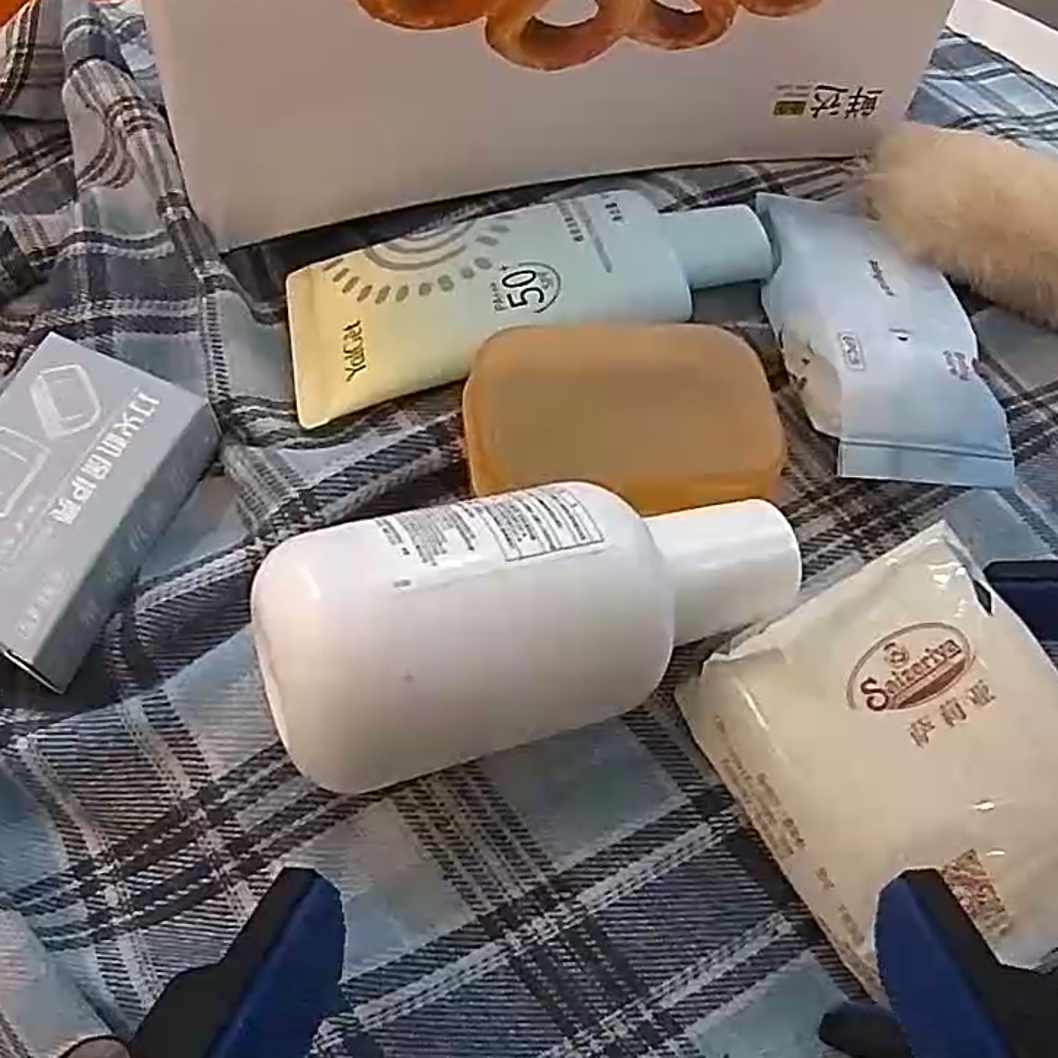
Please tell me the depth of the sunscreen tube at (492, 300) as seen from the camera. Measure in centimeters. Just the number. 17.8
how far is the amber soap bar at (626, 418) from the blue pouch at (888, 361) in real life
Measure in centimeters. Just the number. 5.3
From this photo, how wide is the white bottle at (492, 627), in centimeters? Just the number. 3.6
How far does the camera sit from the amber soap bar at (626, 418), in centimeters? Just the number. 16.0
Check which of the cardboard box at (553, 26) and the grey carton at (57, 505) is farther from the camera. cardboard box
